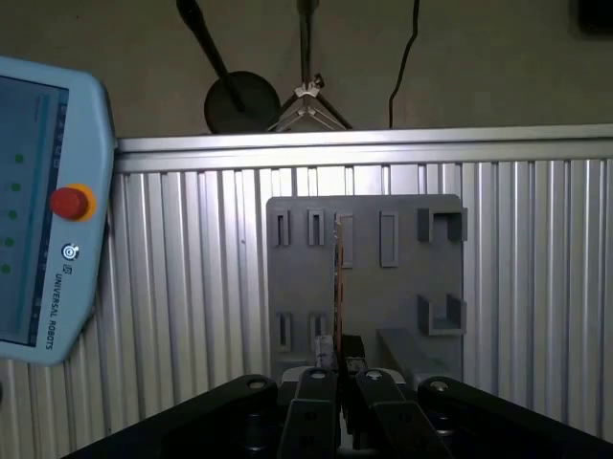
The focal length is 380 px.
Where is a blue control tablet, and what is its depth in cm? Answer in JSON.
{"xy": [38, 191], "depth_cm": 36.5}
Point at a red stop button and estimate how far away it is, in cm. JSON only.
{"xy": [70, 203], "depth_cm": 34.4}
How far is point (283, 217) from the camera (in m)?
0.381
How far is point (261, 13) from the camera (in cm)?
121.0
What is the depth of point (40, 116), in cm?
35.8
